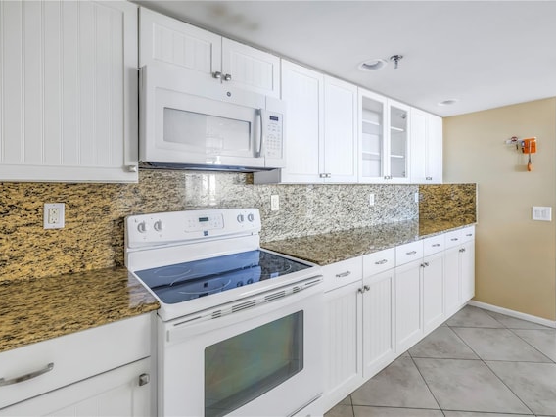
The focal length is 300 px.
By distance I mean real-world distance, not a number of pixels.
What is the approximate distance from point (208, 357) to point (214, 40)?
1.52 metres

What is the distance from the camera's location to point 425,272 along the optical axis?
247cm

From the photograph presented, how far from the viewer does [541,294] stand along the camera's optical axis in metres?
2.88

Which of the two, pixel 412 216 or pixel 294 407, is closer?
pixel 294 407

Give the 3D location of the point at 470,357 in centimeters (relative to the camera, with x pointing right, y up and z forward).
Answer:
(153, -119, 235)

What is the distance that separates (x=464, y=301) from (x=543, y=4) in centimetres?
270

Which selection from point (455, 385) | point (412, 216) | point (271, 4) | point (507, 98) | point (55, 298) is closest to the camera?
point (55, 298)

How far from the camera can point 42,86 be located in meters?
1.16

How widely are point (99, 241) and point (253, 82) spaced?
118 cm

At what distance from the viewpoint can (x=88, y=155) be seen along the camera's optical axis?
4.14 ft

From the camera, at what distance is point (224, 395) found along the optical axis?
3.99 feet

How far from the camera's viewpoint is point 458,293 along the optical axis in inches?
119

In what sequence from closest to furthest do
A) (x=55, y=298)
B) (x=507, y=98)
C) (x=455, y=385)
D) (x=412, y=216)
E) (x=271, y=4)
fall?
1. (x=55, y=298)
2. (x=271, y=4)
3. (x=455, y=385)
4. (x=507, y=98)
5. (x=412, y=216)

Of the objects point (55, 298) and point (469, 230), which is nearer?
point (55, 298)

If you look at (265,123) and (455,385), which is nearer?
(265,123)

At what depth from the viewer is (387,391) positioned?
1.98m

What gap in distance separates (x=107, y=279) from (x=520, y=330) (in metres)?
3.48

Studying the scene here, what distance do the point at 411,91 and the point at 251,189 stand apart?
1683 millimetres

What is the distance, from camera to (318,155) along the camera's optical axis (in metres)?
2.08

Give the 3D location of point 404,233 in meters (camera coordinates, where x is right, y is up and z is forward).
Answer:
(1.06, -0.21, 2.49)

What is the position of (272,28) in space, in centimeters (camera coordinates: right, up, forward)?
(-3, 97, 161)

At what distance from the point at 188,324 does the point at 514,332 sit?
312 cm

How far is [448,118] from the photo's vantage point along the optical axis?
3500mm
